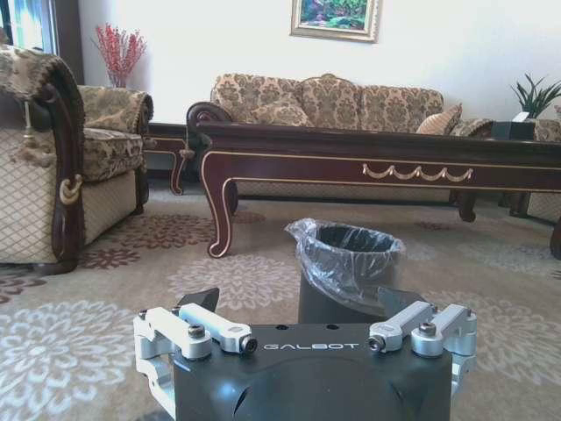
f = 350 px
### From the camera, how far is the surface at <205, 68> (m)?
3.105

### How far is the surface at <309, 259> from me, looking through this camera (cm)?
73.9

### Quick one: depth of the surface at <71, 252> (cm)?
112.6

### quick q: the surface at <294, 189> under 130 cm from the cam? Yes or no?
No.

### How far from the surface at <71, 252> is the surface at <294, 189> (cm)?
157.7

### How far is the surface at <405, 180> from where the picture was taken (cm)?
135.0

